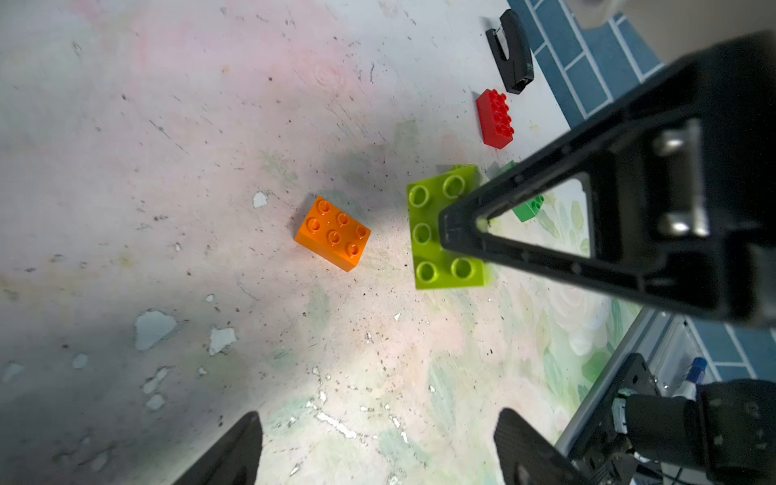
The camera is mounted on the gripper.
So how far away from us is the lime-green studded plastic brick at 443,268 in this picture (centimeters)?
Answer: 11.4 centimeters.
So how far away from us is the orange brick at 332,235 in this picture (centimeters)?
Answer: 19.5 centimeters.
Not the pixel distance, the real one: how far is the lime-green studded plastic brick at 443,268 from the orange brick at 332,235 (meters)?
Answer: 0.103 meters.
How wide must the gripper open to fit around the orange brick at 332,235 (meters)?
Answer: 0.045 meters.
